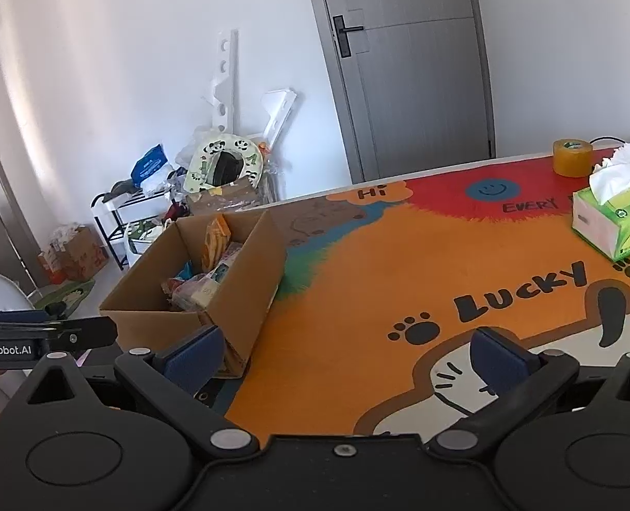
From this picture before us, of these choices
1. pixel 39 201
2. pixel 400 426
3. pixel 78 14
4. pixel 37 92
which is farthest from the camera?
pixel 39 201

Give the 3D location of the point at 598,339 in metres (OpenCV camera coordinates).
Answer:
(0.274, 0.087, 0.296)

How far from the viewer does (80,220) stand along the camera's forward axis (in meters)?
2.410

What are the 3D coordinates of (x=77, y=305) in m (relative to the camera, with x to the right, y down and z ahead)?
(-1.497, 0.328, 2.082)

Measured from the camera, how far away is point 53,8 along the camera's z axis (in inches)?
63.36

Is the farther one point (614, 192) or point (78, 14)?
point (78, 14)

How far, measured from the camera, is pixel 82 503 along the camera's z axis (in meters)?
0.038

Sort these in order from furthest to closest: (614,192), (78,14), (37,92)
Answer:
(37,92), (78,14), (614,192)

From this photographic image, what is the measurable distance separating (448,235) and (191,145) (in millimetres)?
1611

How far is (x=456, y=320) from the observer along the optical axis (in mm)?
382

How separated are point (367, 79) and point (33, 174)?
2.428 meters

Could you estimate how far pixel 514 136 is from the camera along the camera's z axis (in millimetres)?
1675

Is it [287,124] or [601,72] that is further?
[287,124]

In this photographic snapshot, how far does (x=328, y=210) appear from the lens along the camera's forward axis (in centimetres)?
68.0

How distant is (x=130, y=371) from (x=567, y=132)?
4.940ft

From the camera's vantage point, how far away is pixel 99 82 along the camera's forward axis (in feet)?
6.223

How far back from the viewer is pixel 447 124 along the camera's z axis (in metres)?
1.981

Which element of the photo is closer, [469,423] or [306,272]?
[469,423]

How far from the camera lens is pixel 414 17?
167.3 cm

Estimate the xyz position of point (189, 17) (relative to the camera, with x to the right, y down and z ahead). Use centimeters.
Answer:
(-70.2, -126.3, 170.8)

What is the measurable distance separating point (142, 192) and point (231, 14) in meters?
1.147

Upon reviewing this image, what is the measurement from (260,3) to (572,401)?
6.927 feet

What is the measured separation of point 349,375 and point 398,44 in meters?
1.895
